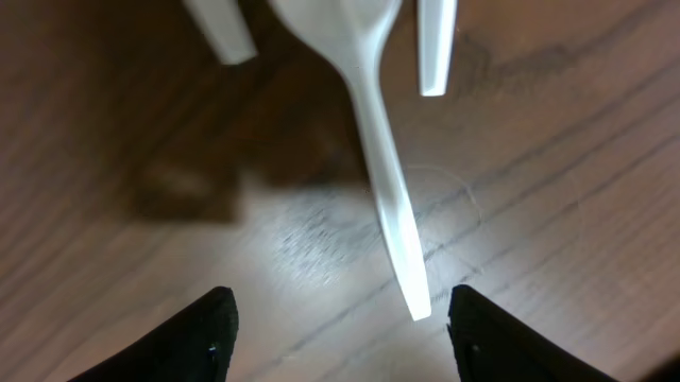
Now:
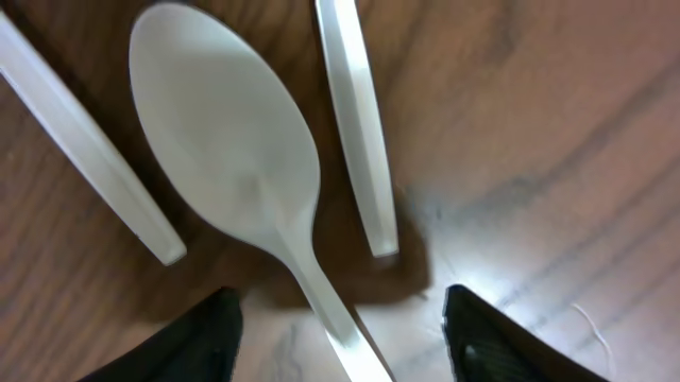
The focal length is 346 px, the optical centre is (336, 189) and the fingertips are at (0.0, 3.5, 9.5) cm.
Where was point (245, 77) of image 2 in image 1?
out of view
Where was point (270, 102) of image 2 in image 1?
out of view
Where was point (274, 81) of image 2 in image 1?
out of view
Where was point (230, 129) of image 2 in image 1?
out of view
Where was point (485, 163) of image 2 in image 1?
[537, 24]
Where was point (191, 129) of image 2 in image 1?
out of view
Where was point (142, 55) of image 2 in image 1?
out of view
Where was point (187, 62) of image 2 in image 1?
out of view
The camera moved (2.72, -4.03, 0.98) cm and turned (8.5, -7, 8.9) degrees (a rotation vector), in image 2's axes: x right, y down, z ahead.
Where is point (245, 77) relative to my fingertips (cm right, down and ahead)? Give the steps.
In image 1: out of view, so can't triangulate
Depth by eye ≈ 8.5 cm
Right of the camera = (x - centre x) · depth / focal length = (245 - 336) · 8.5 / 346 = -2.2 cm
Down from the camera = (y - centre y) · depth / focal length = (77 - 189) · 8.5 / 346 = -2.8 cm
From the fingertips = (right, down, depth) - fingertips = (-2.2, -2.8, 8.5) - (0.0, 3.5, 9.5) = (-2.2, -6.3, -1.0) cm
Is that point where the fingertips would close? no
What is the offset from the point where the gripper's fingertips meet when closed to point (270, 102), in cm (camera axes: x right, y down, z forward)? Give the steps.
In image 1: out of view, so can't triangulate
Depth by eye ≈ 8.8 cm
Right of the camera = (x - centre x) · depth / focal length = (270 - 336) · 8.8 / 346 = -1.7 cm
Down from the camera = (y - centre y) · depth / focal length = (102 - 189) · 8.8 / 346 = -2.2 cm
From the fingertips = (right, down, depth) - fingertips = (-1.7, -2.2, 8.8) - (0.0, 3.5, 9.5) = (-1.7, -5.7, -0.7) cm
Is that point where the fingertips would close? no
